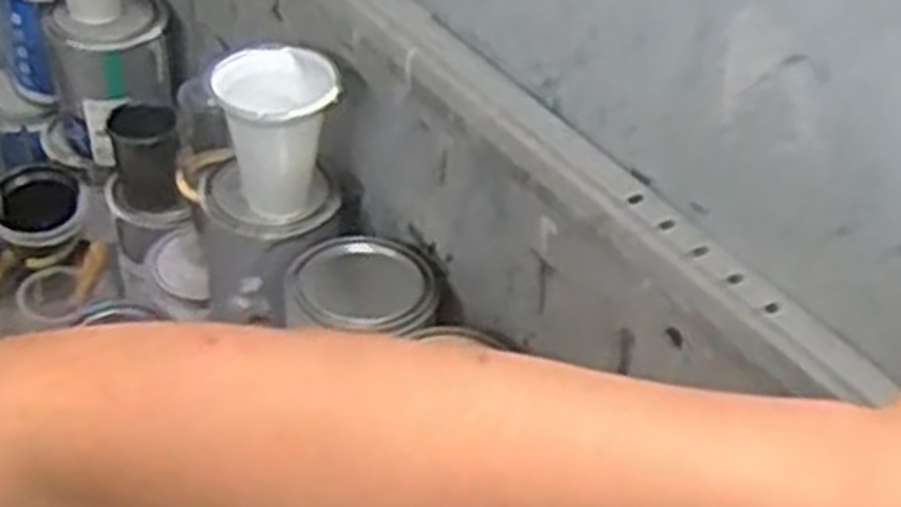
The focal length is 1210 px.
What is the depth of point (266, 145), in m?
0.84
